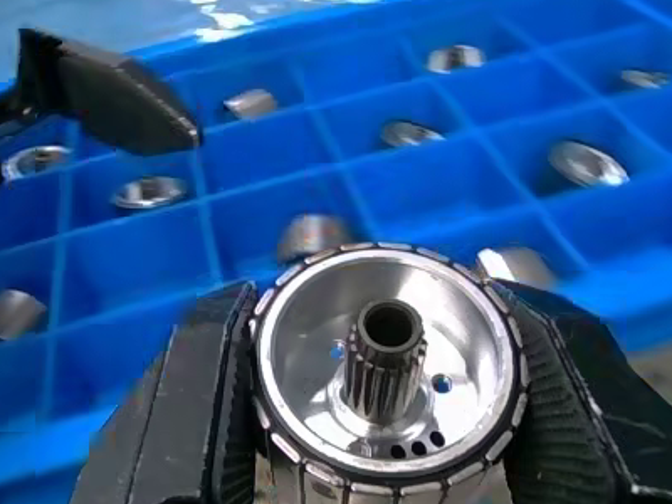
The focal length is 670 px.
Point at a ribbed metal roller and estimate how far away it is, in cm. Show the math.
Location: (392, 399)
Endpoints: (257, 393), (525, 393)
Apparent size = 525 - 257 = 268 px
Physical size ≈ 3.1 cm
Depth = focal length * physical size / apparent size = 670 * 3.1 / 268 = 7.8 cm
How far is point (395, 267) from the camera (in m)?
0.090
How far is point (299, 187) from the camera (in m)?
0.254
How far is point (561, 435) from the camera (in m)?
0.069
